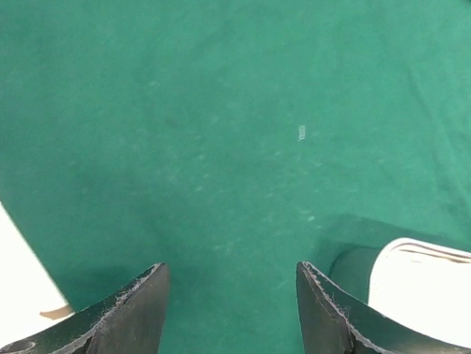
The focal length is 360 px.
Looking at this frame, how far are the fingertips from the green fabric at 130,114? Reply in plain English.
About 10.0 centimeters straight-line.
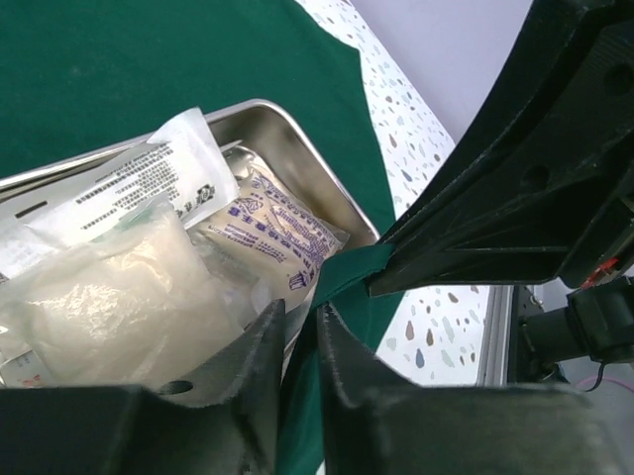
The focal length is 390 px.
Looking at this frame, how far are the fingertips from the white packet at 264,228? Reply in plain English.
About 10.5 centimeters straight-line.
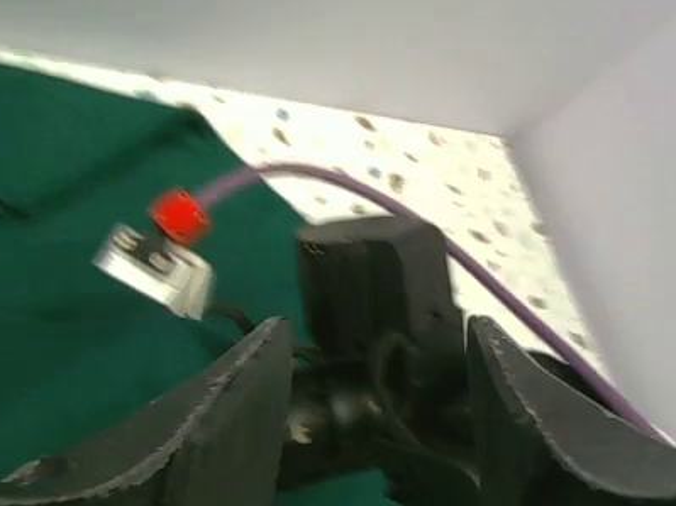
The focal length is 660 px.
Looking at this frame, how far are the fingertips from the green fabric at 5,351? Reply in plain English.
About 28.4 centimeters straight-line.
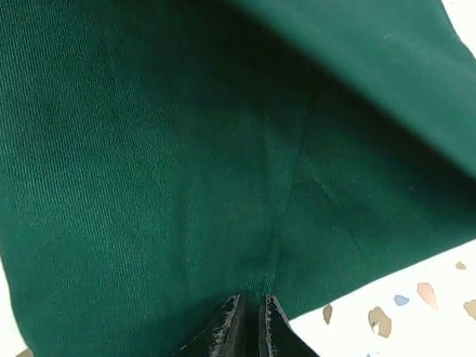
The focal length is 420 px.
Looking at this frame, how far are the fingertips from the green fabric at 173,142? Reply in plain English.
About 7.0 centimeters straight-line.
